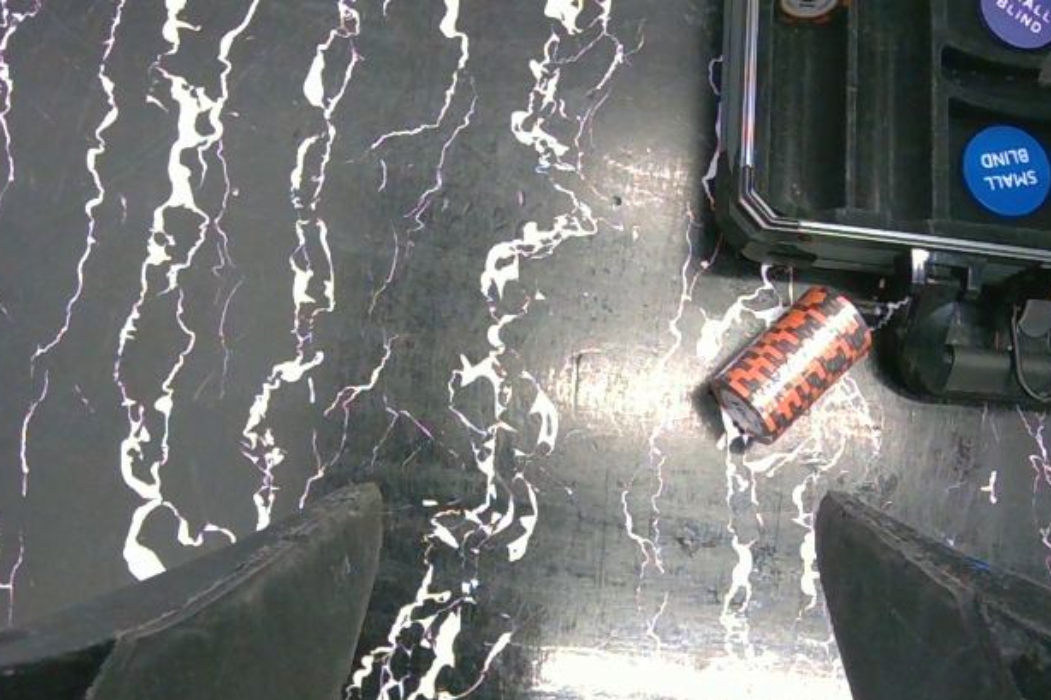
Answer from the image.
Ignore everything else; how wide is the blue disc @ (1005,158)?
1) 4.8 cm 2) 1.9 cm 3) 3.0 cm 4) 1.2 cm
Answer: 1
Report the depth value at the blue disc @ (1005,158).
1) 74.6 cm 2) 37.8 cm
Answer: 2
